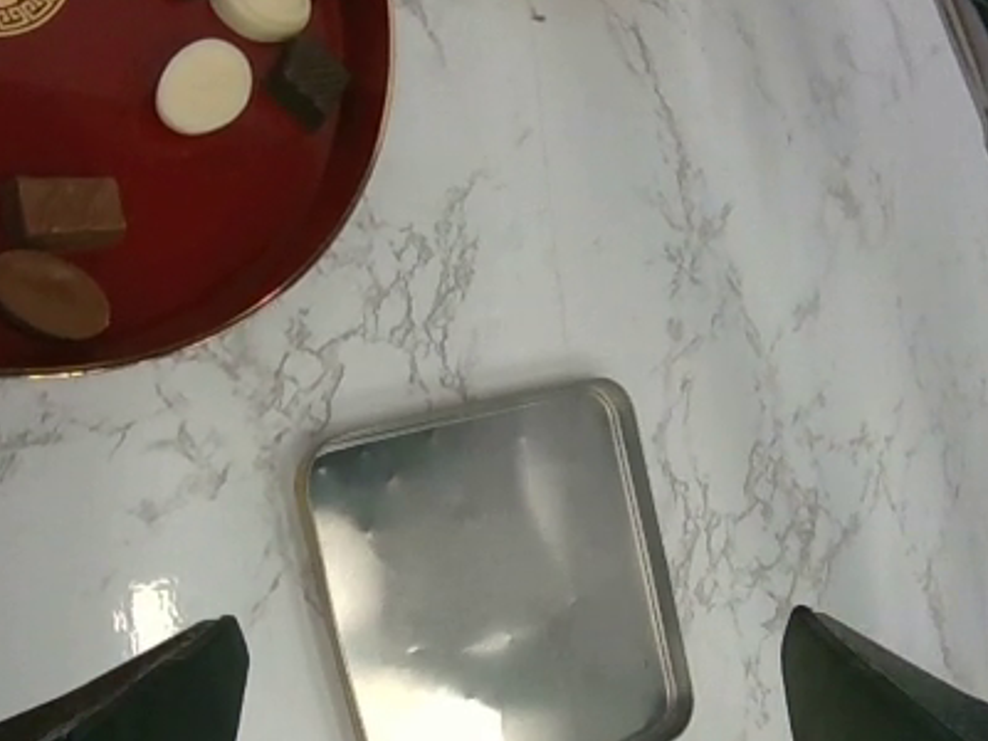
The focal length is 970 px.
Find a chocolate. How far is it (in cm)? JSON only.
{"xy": [208, 87], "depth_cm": 34.2}
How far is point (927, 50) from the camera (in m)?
0.712
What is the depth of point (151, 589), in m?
0.342
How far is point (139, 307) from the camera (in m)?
0.338
